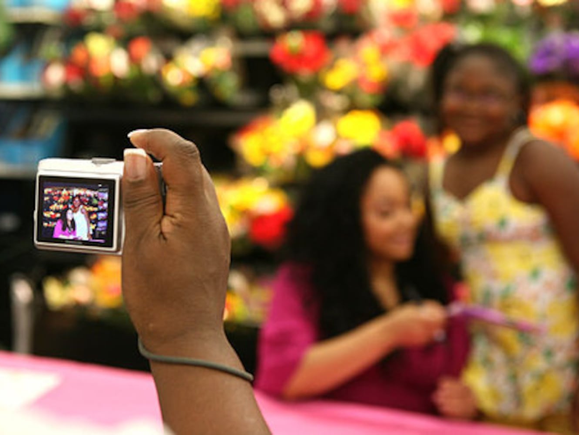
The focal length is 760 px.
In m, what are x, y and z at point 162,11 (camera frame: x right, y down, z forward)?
(-0.60, -0.97, 3.57)

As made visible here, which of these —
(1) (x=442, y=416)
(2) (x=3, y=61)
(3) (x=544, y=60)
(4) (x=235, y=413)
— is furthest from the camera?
(2) (x=3, y=61)

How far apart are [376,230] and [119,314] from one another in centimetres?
162

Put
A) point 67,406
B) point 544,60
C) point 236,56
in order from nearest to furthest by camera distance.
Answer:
point 67,406 → point 544,60 → point 236,56

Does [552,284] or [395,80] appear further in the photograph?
[395,80]

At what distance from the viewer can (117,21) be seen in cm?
377

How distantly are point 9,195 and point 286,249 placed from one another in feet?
10.4

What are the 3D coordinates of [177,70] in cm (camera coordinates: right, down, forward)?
(-51, -66, 344)

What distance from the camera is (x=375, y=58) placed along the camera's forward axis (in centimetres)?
291

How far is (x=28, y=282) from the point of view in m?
3.43

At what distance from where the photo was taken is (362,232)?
1792 mm

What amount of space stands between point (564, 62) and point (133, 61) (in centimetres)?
192

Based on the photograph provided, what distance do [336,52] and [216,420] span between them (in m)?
2.67

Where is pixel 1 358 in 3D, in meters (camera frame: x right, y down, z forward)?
(-0.55, 0.27, 1.44)

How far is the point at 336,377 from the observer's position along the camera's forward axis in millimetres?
1594

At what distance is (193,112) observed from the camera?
140 inches

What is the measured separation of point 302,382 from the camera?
152 cm

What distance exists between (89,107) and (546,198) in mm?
2767

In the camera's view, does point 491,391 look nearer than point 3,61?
Yes

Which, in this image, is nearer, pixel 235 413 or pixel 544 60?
pixel 235 413

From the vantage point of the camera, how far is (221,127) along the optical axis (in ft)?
11.7

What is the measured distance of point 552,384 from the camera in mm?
1811

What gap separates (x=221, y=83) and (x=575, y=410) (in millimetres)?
2177
